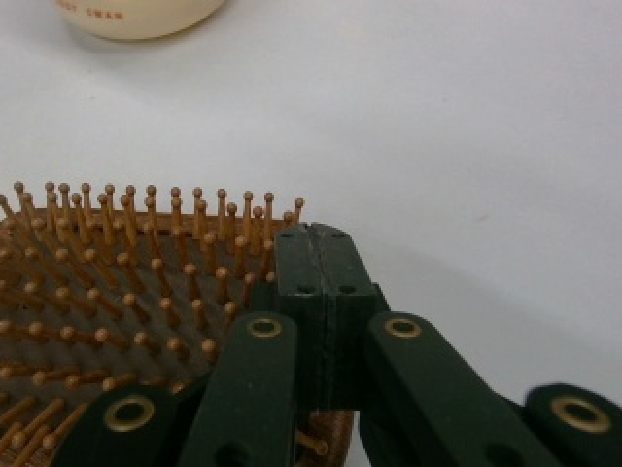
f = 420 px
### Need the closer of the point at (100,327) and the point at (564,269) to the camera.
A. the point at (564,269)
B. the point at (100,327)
B

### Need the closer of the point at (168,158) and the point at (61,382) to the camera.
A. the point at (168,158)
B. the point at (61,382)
B

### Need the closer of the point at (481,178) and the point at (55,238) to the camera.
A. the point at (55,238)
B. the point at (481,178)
A

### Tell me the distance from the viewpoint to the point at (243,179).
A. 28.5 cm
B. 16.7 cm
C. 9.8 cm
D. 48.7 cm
B

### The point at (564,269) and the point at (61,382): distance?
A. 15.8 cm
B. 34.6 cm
A

